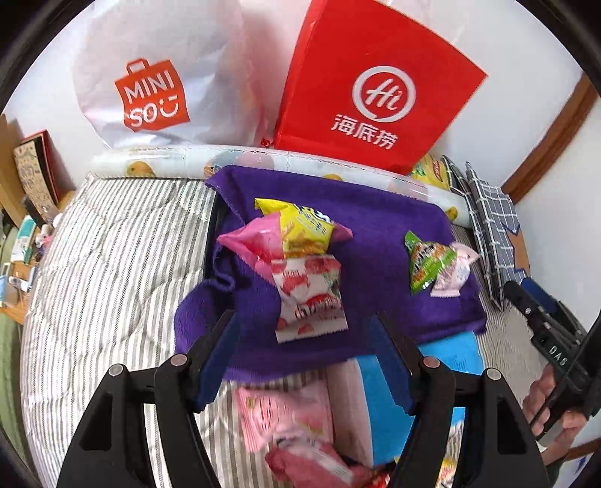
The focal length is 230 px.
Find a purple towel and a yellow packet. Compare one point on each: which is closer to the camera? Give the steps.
Purple towel: at (374, 259), depth ≈ 27.1 cm
Yellow packet: at (305, 228), depth ≈ 18.5 cm
Depths: 18.5 < 27.1
Closer: yellow packet
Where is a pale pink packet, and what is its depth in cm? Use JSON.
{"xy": [276, 416], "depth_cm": 13.6}
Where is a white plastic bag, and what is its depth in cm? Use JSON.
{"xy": [169, 95], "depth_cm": 17.6}
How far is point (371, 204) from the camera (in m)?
0.306
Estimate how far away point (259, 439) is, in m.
0.126
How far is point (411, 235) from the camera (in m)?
0.289
